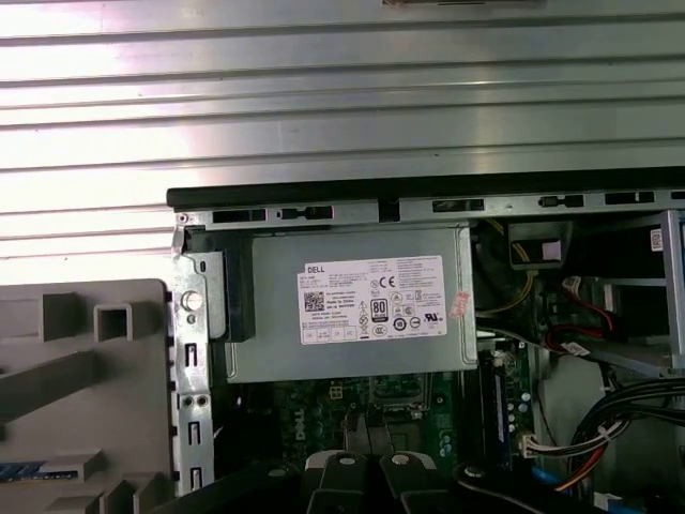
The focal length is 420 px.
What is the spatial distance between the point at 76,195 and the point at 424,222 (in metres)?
0.327

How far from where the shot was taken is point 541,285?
0.373m

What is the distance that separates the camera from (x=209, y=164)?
0.383 metres

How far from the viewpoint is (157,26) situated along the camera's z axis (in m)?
0.385

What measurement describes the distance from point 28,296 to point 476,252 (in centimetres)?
39.9

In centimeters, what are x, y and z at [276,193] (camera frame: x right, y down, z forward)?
(-3.3, -3.4, 21.1)

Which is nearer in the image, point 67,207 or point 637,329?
point 637,329

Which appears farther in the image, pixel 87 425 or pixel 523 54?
pixel 523 54

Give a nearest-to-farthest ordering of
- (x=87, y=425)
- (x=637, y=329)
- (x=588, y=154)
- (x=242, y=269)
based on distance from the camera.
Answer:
1. (x=242, y=269)
2. (x=637, y=329)
3. (x=87, y=425)
4. (x=588, y=154)

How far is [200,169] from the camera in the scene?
38.2 centimetres

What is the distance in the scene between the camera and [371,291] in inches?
8.83

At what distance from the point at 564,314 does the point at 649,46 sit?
0.877 ft

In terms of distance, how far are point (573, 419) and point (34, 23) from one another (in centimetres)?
60.5

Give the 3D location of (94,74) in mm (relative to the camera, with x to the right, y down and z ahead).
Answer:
(-227, -172, 383)

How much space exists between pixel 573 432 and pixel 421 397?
0.470 ft

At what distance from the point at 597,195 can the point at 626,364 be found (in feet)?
0.378

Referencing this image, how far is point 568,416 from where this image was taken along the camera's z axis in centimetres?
37.5

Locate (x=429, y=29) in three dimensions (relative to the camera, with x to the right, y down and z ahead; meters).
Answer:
(0.081, -0.217, 0.391)

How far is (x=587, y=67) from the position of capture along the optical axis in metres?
0.393

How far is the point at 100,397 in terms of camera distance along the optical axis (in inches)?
14.43

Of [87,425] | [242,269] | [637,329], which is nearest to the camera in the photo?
[242,269]

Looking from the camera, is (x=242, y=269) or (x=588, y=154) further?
(x=588, y=154)

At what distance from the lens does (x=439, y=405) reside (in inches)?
14.32
